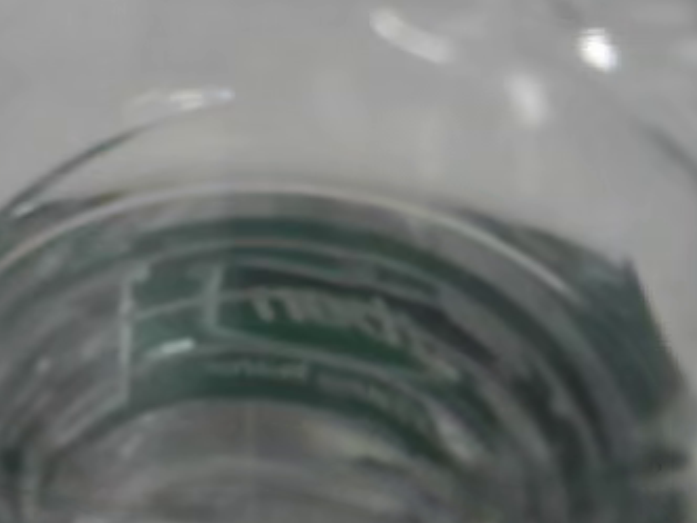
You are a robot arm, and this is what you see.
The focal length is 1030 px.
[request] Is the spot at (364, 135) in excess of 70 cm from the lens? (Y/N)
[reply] N
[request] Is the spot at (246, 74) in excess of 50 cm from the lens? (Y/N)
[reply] N
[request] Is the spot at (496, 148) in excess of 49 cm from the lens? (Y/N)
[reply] N
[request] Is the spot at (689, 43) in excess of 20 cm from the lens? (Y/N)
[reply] Y
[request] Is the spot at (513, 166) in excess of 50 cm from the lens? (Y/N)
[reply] N
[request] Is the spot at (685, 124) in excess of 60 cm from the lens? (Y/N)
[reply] N
